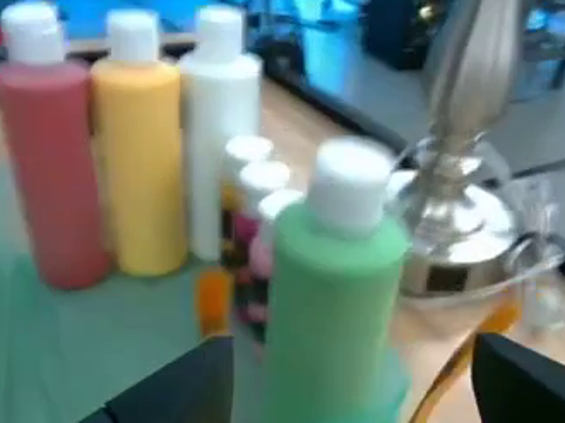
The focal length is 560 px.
Input: Relative to the gripper, how far over to the left or right is the yellow paint bottle at 136,81?
[A] 107 mm to the left [B] 107 mm to the right
Output: [A] 107 mm to the left
Input: In the wrist-mounted camera's picture, how far above or below the tool's aim does the yellow paint bottle at 136,81 appear?
[A] 44 mm down [B] 44 mm up
Output: [B] 44 mm up
Input: How much approach distance remains between the fingertips and the green bottle at 341,240?
[A] 85 mm [B] 19 mm [C] 41 mm
Output: [A] 85 mm
